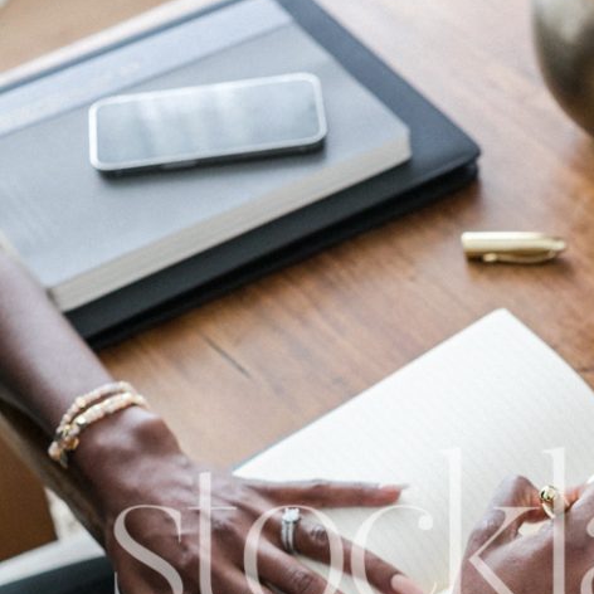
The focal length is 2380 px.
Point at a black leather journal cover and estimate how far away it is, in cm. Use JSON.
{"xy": [302, 224], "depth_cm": 142.5}
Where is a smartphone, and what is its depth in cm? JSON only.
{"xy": [208, 125], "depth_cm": 144.5}
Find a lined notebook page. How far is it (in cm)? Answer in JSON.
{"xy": [452, 446], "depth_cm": 126.8}
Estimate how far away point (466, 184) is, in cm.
146.1
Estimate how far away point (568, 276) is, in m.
1.400
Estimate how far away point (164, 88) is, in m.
1.478
